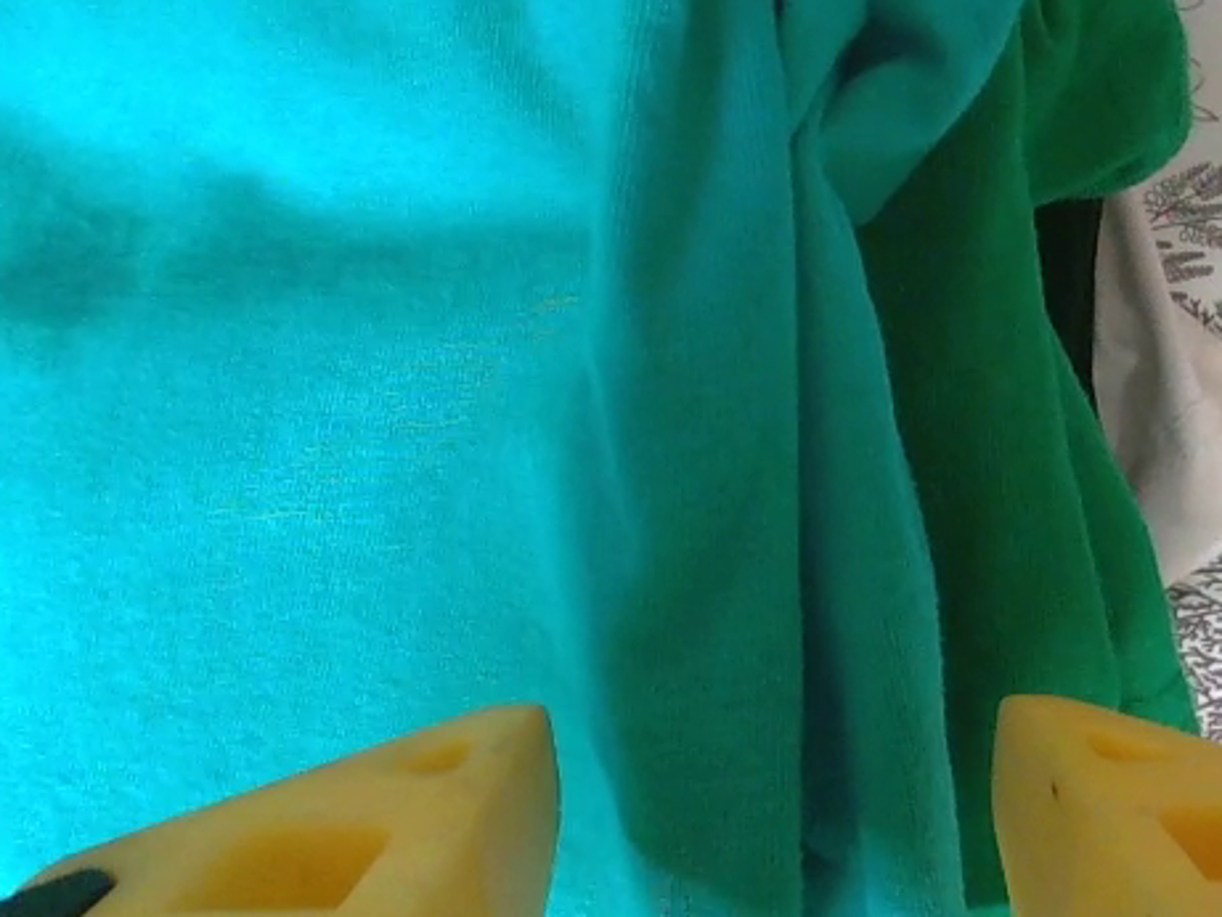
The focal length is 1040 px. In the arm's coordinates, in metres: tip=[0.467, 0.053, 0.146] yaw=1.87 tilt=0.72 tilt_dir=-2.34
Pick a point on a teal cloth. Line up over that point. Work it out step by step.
Teal cloth: pixel (412, 128)
Where the gripper would land: (776, 748)
Error right in the picture: about -0.040 m
Error up in the picture: about 0.064 m
Picture right, in the arm's axes = (cos(yaw), sin(yaw)) = (cos(1.87), sin(1.87)) = (-0.295, 0.956)
Picture up, in the arm's axes = (-sin(yaw), cos(yaw)) = (-0.956, -0.295)
Move = error right * picture right + error up * picture up = -0.040 * (-0.295, 0.956) + 0.064 * (-0.956, -0.295) = (-0.049, -0.057) m
Target = tip + move = (0.467, 0.053) + (-0.049, -0.057) = (0.418, -0.004) m
Length of the move = sqrt((-0.049)^2 + (-0.057)^2) = 0.075 m
Lined up before moving (within 0.02 m)? 0.075 >= 0.02, so no
